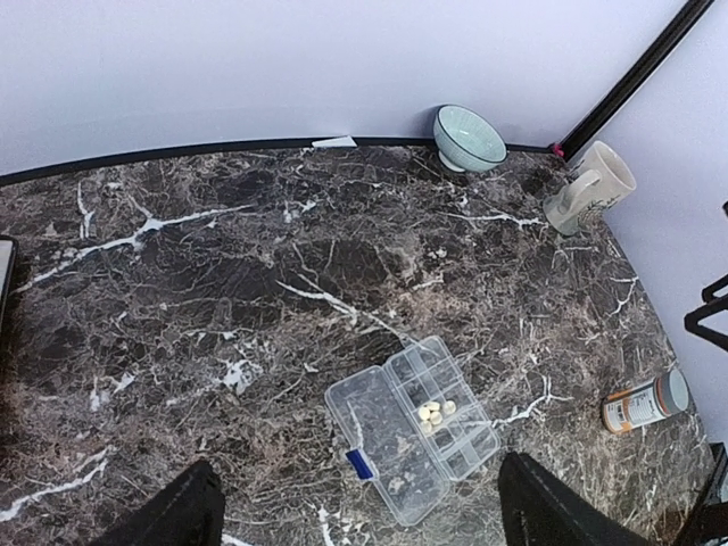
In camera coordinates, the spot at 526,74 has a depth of 509 mm.
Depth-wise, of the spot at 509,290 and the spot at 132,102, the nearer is the spot at 132,102.
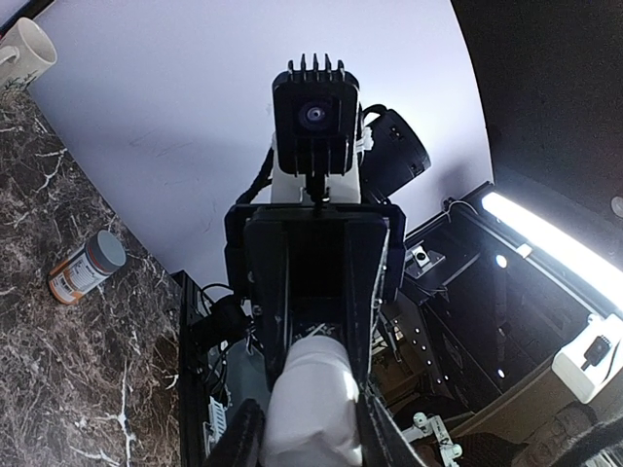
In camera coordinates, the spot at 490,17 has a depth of 2059 mm.
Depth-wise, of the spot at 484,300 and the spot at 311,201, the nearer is the spot at 311,201.
